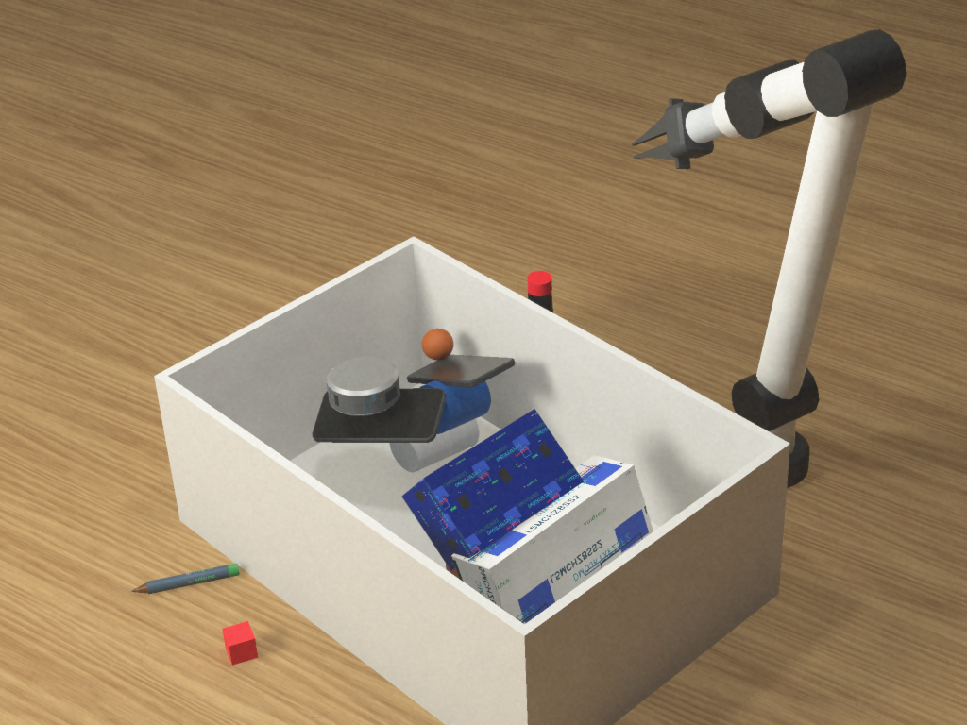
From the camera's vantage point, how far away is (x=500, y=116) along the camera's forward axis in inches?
119.90

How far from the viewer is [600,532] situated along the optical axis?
2015 mm

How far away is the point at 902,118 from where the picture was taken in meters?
2.990

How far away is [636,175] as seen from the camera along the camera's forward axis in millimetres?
2882

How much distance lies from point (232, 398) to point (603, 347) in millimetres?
448

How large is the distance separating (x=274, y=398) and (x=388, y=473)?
0.171m

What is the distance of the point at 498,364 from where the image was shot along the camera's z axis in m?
2.221

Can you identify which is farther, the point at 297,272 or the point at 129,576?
the point at 297,272

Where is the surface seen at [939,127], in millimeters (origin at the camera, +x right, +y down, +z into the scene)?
(719, -370, 2962)

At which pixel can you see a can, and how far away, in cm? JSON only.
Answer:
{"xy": [363, 386], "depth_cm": 218.2}

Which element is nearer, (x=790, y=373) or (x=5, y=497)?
(x=790, y=373)

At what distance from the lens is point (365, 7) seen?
3.388 metres

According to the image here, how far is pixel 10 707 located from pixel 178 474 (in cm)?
33.8

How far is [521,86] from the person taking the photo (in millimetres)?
3125

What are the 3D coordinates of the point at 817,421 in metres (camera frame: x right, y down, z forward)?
(0.424, 0.075, 2.381)

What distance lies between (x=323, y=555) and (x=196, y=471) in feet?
0.758

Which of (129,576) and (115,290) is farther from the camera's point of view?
(115,290)

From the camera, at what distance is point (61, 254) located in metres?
2.764

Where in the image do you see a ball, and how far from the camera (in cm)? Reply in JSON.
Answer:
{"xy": [437, 344], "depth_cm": 230.9}
